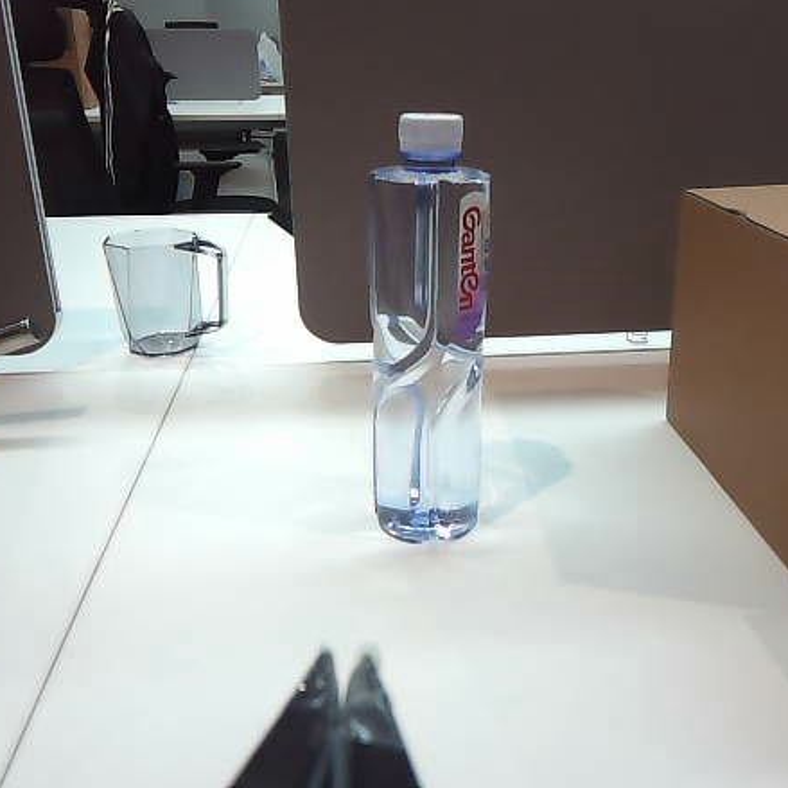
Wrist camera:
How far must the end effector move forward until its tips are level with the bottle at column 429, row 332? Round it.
around 31 cm
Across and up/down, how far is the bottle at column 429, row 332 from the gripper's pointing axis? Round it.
1 cm right; 11 cm down
